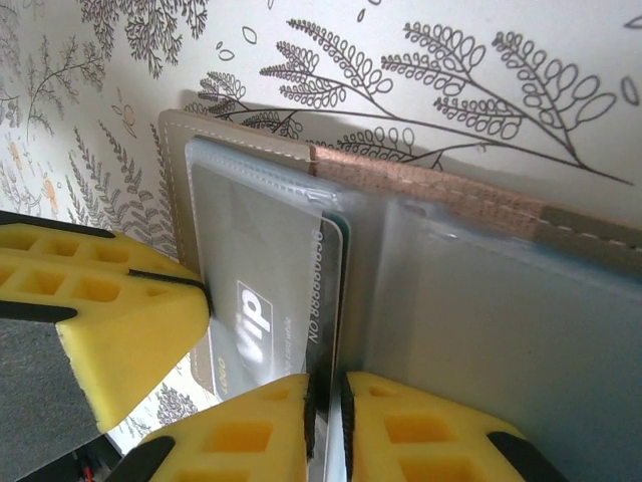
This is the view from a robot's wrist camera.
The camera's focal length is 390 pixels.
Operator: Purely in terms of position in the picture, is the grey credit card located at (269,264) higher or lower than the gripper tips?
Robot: In the picture, the grey credit card located at (269,264) appears higher than the gripper tips.
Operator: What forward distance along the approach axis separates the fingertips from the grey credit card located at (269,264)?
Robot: It's 0.7 inches.
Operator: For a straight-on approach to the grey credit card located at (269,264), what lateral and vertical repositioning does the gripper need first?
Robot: 0.6 inches left and 1.0 inches up should do it.
